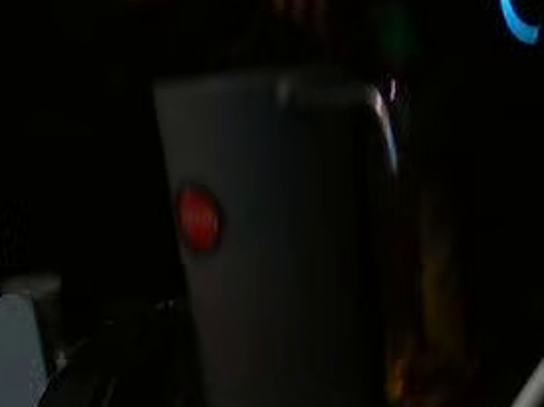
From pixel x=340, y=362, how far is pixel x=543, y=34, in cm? about 25.3 cm
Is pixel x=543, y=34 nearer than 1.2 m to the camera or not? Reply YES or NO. YES
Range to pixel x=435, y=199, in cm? about 49.9 cm
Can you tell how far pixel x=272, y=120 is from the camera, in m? about 0.453 m
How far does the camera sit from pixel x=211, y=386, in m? about 0.517 m
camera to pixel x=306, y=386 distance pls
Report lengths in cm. about 49.0 cm
